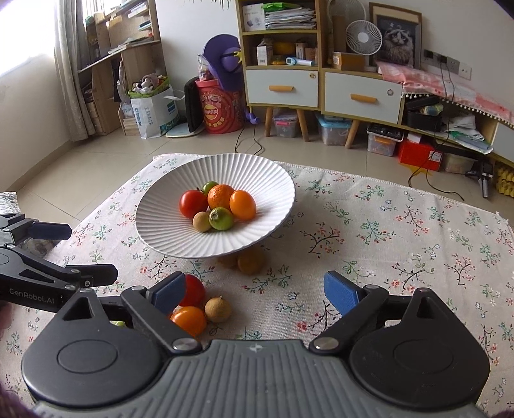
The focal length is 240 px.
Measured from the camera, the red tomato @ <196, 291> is 8.5 in away.
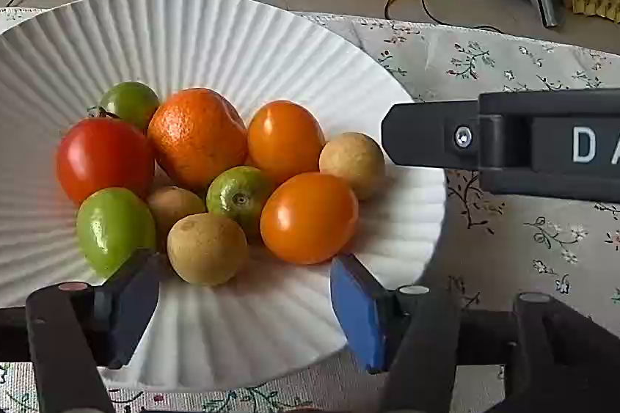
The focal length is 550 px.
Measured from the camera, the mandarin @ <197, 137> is 8.2 in away.
